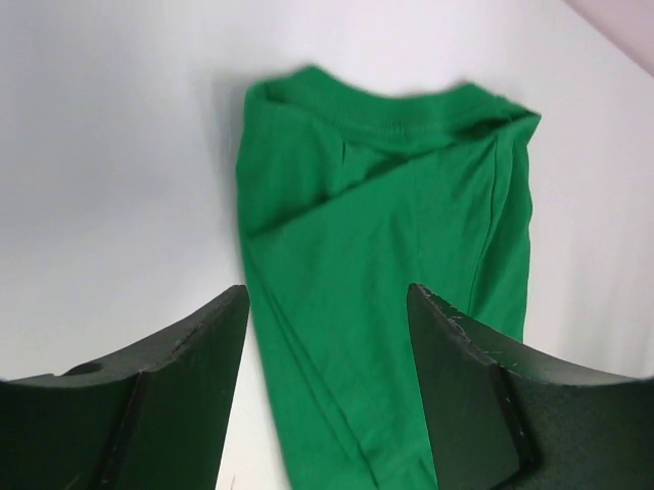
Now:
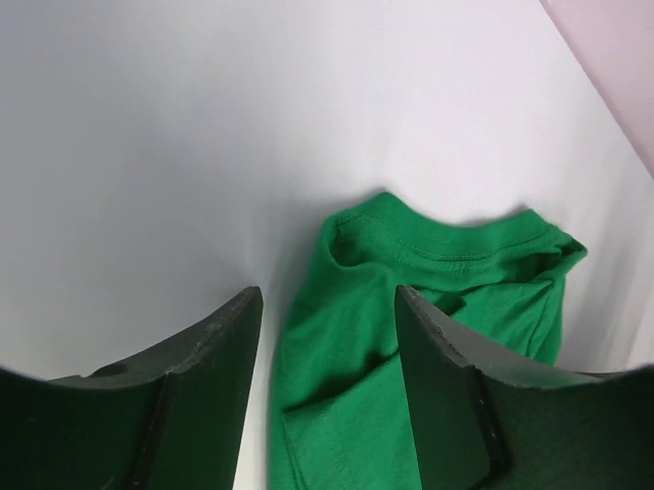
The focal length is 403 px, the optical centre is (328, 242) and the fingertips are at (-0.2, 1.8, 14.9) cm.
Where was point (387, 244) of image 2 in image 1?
[321, 110]
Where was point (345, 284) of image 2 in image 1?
[278, 131]
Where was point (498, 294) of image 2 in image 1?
[447, 157]
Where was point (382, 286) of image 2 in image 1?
[315, 137]
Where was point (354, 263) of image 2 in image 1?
[290, 123]
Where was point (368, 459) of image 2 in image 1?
[334, 289]
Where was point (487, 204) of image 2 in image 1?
[426, 78]
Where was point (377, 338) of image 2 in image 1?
[321, 180]
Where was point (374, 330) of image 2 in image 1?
[316, 173]
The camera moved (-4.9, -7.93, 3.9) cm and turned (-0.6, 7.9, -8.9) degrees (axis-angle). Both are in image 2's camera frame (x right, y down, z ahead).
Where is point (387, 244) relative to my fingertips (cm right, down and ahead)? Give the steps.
In image 1: (321, 110)
Lens distortion: small
With the camera's turn undone = (321, 110) rotated by (0.6, -7.9, 8.9) degrees = (286, 100)
Shift in y = 100 − 244 = -144 px
Pixels from centre = 100 − 242 = -142 px
Depth = (focal length × move down − pixels from centre × move ahead) ÷ shift = (403 × (-7.93) − (-142) × 3.9) ÷ (-144) = (-3195.79 − (-553.8)) ÷ (-144) = -2641.99 ÷ (-144) = 18.3 cm
Right of the camera = (x − centre x) × depth ÷ focal length = (387 − 328) × 18.3 ÷ 403 = 2.7 cm
Down from the camera = (y − centre y) × depth ÷ focal length = (244 − 242) × 18.3 ÷ 403 = 0.1 cm
Offset = (right, down, depth) − fingertips = (2.7, 0.1, 18.3) − (-0.2, 1.8, 14.9) = (2.9, -1.7, 3.4) cm
If I closed now, would that point be between the fingertips? no
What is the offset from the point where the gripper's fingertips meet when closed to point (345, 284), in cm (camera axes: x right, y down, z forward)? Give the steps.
In image 1: (278, 131)
Lens distortion: small
With the camera's turn undone = (278, 131) rotated by (0.6, -7.9, 8.9) degrees = (239, 113)
Shift in y = 113 − 284 = -171 px
Pixels from centre = 113 − 242 = -129 px
Depth = (focal length × move down − pixels from centre × move ahead) ÷ shift = (403 × (-7.93) − (-129) × 3.9) ÷ (-171) = (-3195.79 − (-503.1)) ÷ (-171) = -2692.69 ÷ (-171) = 15.7 cm
Right of the camera = (x − centre x) × depth ÷ focal length = (345 − 328) × 15.7 ÷ 403 = 0.7 cm
Down from the camera = (y − centre y) × depth ÷ focal length = (284 − 242) × 15.7 ÷ 403 = 1.6 cm
Offset = (right, down, depth) − fingertips = (0.7, 1.6, 15.7) − (-0.2, 1.8, 14.9) = (0.9, -0.2, 0.8) cm
If I closed now, would that point be between the fingertips? maybe
